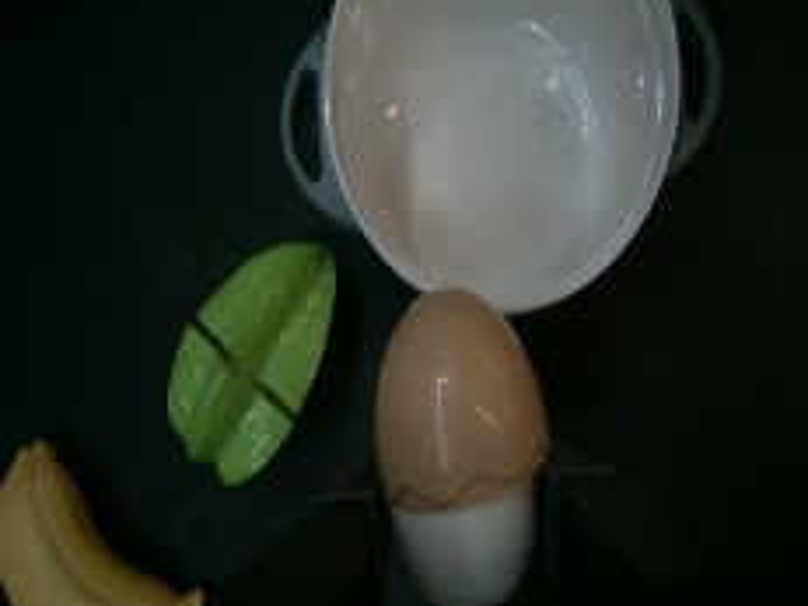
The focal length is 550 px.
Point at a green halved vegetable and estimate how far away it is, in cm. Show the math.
Pixel: (253, 359)
Edges: (187, 325), (314, 384)
Span in pixels = √((314 - 187)² + (384 - 325)²) = 140 px
Real span ≈ 5.1 cm
Depth = focal length · real span / span in pixels = 550 · 5.1 / 140 = 20.0 cm
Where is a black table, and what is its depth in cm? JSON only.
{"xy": [788, 352], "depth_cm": 22.5}
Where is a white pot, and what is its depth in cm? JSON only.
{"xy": [508, 106], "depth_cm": 23.1}
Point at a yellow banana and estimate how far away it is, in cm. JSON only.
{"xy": [85, 576], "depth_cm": 20.9}
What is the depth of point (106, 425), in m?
0.239
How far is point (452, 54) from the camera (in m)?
0.231
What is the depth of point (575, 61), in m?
0.224
